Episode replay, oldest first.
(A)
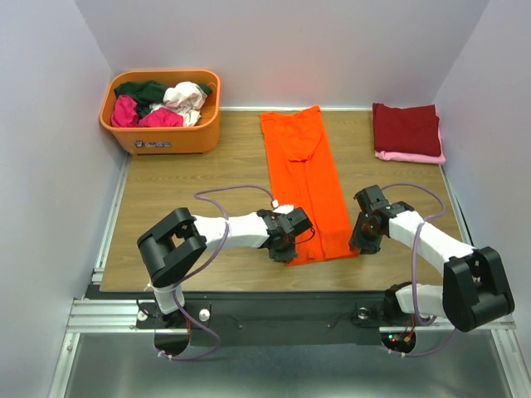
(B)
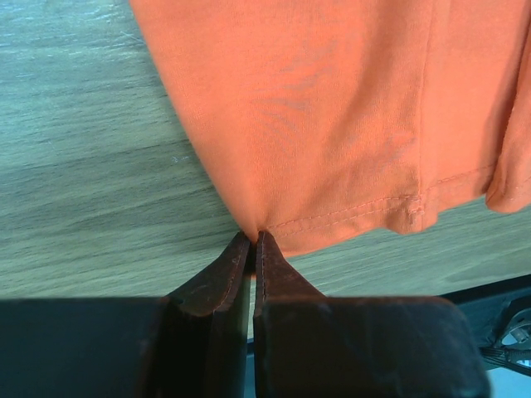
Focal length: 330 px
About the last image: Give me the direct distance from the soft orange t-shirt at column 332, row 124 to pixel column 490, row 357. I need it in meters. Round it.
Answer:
0.31
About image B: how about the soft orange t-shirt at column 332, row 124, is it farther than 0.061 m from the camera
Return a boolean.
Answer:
true
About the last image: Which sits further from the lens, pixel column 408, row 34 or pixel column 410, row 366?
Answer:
pixel column 408, row 34
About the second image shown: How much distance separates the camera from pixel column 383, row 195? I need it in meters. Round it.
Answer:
0.15
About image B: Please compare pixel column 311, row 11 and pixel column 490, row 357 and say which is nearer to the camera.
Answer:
pixel column 311, row 11
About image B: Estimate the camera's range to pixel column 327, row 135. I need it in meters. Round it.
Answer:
0.13
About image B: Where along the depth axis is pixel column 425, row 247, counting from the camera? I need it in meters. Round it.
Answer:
0.18
